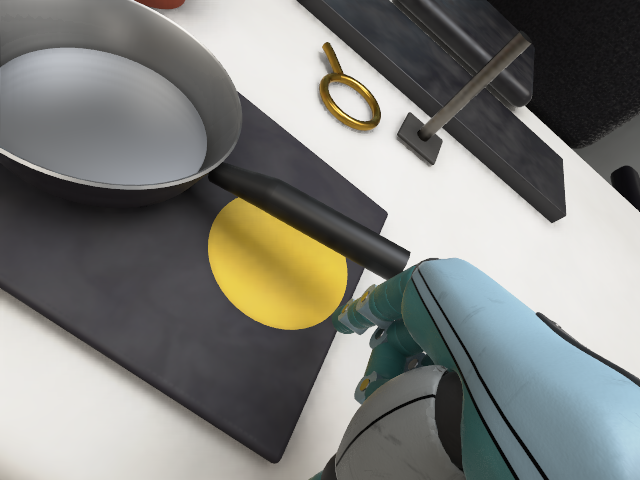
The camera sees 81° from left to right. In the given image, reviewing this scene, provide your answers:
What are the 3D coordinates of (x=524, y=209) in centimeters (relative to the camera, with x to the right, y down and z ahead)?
(27.3, -4.1, 50.1)

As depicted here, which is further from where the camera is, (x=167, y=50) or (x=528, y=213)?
(x=528, y=213)

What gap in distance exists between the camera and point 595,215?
2.025ft

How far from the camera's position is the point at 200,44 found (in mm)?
258

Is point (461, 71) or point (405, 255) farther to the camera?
point (461, 71)

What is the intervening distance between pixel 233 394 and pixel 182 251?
0.088m

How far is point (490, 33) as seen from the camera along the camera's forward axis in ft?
2.112

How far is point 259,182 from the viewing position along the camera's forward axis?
21.6cm

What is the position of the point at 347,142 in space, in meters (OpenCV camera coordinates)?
(0.028, -0.098, 0.377)

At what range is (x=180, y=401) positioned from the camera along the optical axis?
0.190 meters

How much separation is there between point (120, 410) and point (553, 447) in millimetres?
190

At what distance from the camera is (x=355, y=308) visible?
0.188 metres

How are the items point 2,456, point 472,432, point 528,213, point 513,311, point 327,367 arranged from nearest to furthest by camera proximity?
point 472,432
point 513,311
point 2,456
point 327,367
point 528,213

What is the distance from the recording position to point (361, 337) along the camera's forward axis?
276 millimetres

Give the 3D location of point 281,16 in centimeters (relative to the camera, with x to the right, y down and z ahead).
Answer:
(-4.4, -25.3, 42.5)

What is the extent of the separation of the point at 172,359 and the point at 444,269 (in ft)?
0.484

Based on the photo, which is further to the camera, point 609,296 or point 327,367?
point 609,296

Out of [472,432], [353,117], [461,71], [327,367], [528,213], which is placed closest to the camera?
[472,432]

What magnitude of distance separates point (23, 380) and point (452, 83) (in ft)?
1.809

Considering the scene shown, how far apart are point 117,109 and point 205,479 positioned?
0.225 metres

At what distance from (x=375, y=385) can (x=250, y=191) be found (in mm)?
125

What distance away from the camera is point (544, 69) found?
3.709 feet

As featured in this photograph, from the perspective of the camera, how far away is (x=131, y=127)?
24.2cm
